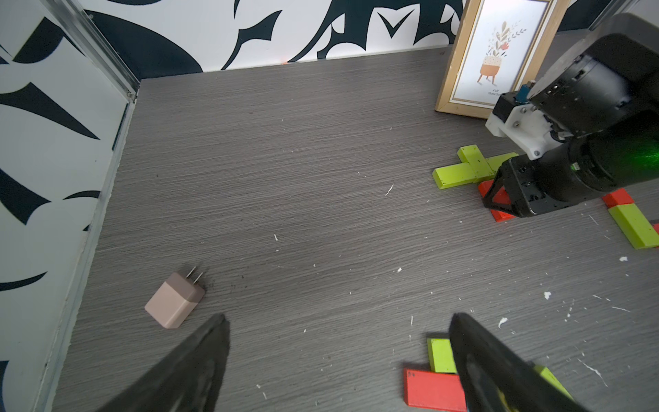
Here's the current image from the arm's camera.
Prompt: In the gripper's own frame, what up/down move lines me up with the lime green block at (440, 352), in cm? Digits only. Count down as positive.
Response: 17

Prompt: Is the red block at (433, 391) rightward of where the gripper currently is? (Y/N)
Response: Y

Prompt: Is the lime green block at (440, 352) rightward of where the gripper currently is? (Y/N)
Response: Y

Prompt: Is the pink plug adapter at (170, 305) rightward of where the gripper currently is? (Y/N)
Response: N

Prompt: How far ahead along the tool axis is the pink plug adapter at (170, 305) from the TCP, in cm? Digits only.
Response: 12

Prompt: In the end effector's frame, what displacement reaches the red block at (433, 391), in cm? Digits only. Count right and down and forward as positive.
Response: 10, 19, 7

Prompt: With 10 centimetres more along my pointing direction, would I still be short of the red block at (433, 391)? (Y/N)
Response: N

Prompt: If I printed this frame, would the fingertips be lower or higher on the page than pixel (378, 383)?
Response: higher

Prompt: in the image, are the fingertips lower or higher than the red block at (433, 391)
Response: higher

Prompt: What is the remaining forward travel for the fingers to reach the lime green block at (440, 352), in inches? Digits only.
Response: 4

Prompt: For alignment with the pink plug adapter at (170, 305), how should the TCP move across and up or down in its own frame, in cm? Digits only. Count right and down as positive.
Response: -19, 14

